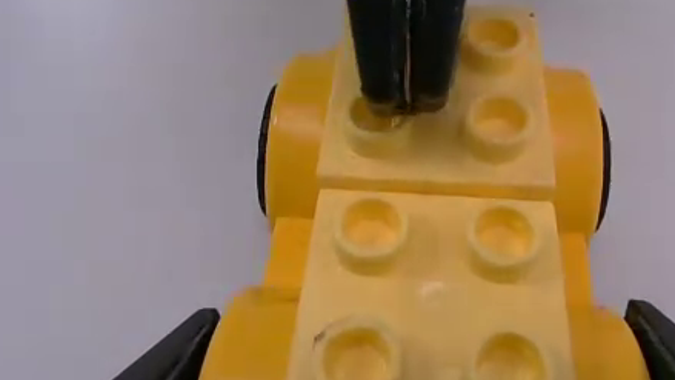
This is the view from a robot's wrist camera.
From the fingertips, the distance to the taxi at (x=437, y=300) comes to 1.1in.
